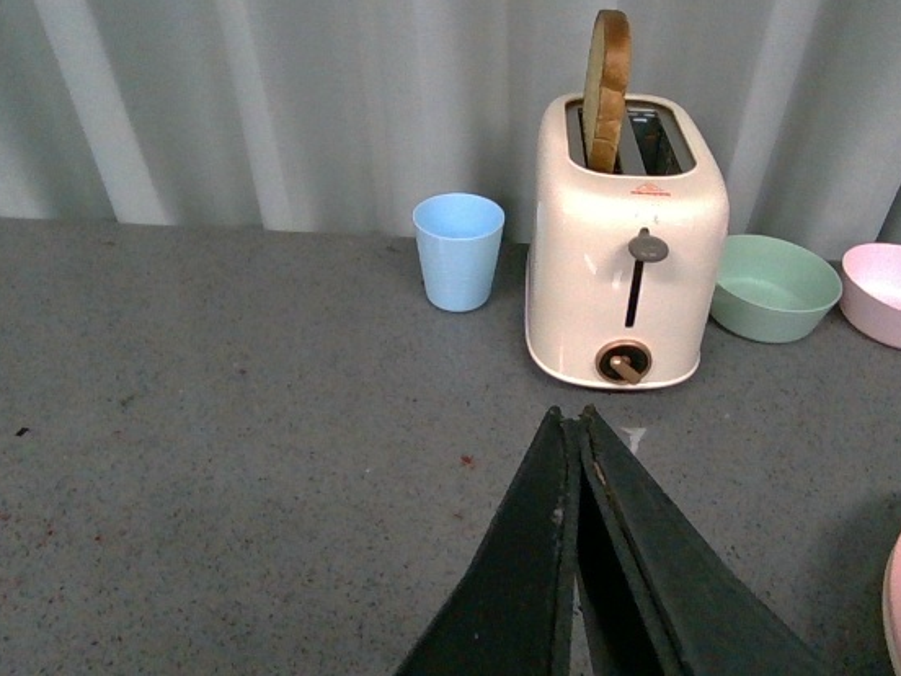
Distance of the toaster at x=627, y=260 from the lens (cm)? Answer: 42.7 centimeters
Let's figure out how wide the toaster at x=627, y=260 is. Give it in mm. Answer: 126 millimeters
